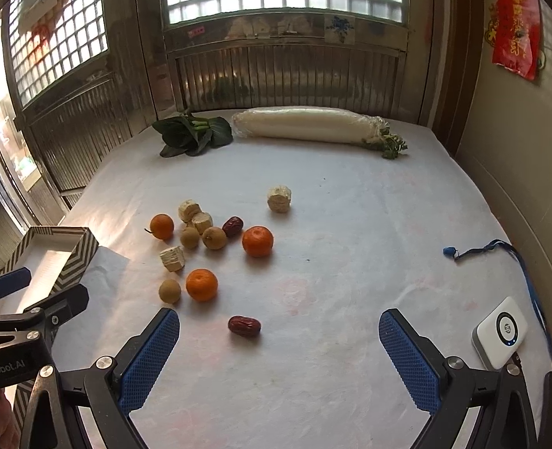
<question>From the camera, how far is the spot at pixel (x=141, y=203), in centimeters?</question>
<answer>Close to 34.8 cm.</answer>
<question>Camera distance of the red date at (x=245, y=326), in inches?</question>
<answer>7.5 in.</answer>
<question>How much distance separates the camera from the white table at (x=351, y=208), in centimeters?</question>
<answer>Around 31.3 cm.</answer>
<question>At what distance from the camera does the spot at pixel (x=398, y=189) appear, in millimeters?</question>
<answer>Maybe 342 mm.</answer>
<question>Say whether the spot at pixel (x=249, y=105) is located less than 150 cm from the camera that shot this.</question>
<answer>Yep.</answer>
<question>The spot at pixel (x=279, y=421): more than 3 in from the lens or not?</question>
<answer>Yep.</answer>
